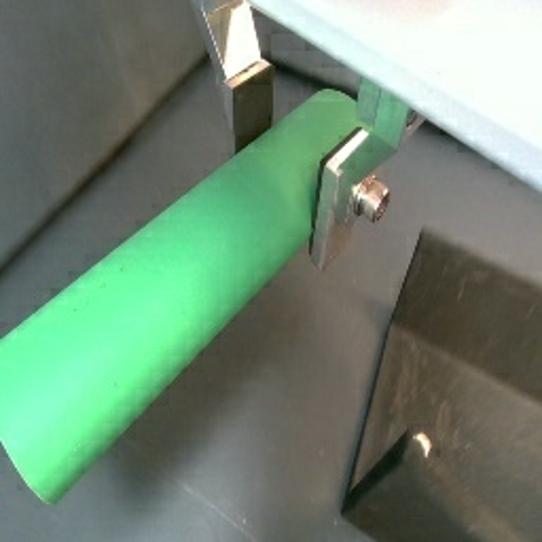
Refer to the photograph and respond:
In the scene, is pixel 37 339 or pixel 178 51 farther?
pixel 178 51

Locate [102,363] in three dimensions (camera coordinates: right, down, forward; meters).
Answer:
(-0.051, 0.021, 0.103)

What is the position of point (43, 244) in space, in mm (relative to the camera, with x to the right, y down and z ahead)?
(-139, -14, 206)

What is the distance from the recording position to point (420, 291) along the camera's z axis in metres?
0.17

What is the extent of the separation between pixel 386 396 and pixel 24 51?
259 millimetres

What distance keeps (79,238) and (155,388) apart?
13.1 cm

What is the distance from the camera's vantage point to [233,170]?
141mm

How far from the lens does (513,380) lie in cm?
16.1

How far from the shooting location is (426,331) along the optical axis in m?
0.17

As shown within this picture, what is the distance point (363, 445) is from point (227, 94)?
0.13 metres

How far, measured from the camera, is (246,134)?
16.4 cm

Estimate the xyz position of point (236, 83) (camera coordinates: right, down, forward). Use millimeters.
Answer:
(-13, -63, 146)

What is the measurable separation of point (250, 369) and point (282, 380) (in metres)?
0.02

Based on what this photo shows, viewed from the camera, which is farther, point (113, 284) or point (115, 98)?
point (115, 98)

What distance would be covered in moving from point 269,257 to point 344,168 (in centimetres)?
3.9

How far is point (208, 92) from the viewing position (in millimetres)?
286

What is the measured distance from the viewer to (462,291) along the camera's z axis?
16.4cm

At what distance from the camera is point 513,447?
0.492ft

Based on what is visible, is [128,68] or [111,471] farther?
[128,68]

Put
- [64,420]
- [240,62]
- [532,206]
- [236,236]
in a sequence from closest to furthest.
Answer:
1. [64,420]
2. [236,236]
3. [240,62]
4. [532,206]

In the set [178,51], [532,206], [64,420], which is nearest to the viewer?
[64,420]

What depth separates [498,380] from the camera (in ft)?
0.54

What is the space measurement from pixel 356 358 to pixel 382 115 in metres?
0.10
